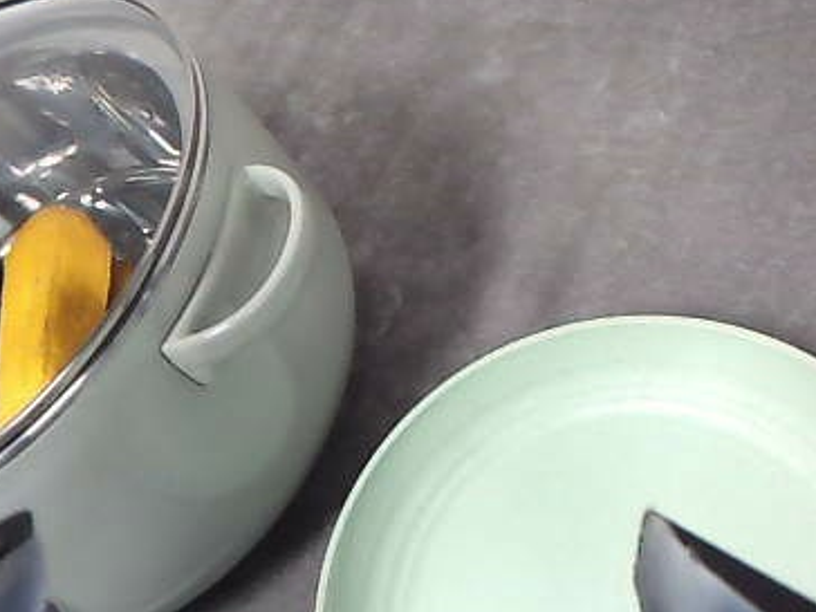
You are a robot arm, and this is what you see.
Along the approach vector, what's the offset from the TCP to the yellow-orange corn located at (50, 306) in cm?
About 26.8 centimeters.

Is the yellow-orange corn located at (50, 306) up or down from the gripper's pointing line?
Down.

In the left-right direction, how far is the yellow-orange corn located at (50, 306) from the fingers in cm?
Left by 11.6 centimeters.

